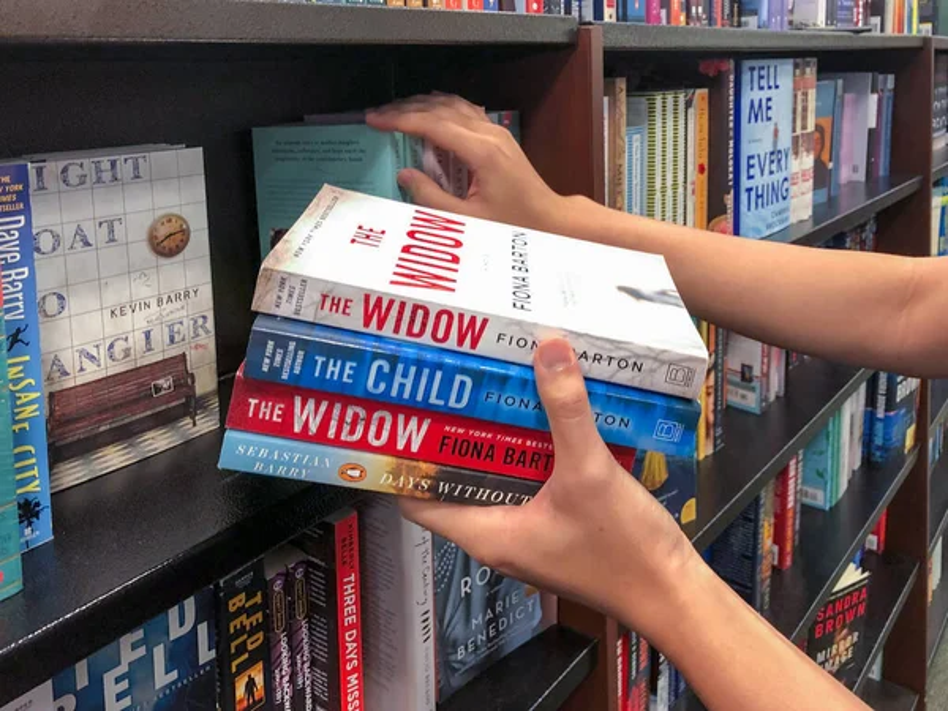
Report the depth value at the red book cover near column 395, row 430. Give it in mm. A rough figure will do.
634
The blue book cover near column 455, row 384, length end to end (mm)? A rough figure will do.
200
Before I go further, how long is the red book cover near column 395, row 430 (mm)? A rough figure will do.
180
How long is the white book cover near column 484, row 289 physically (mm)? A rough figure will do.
195
